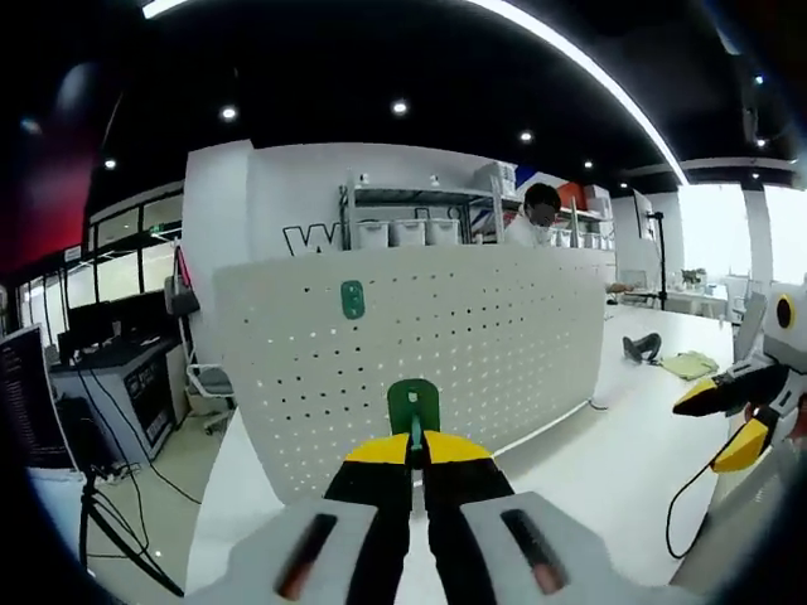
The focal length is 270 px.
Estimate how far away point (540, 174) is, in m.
3.556
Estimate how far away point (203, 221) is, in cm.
182.7
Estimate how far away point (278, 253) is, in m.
2.406
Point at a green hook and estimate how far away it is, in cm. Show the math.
Position in the image: (412, 407)
Endpoints: (389, 415), (439, 412)
Span in pixels = sqrt((439 - 389)^2 + (415 - 412)^2) = 50 px
Physical span: about 2.4 cm
Distance from the camera = focal length * physical span / span in pixels = 270 * 2.4 / 50 = 13.0 cm
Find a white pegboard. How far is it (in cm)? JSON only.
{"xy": [430, 342], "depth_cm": 34.7}
